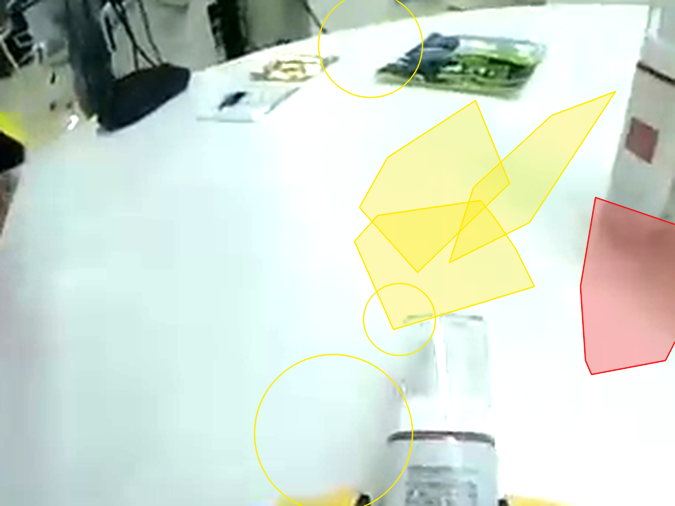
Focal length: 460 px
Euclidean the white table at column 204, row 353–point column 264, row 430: 45 mm.
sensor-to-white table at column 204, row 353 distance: 180 mm.
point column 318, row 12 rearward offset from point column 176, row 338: 1615 mm.
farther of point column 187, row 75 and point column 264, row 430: Point column 187, row 75.
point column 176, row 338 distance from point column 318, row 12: 1935 mm.
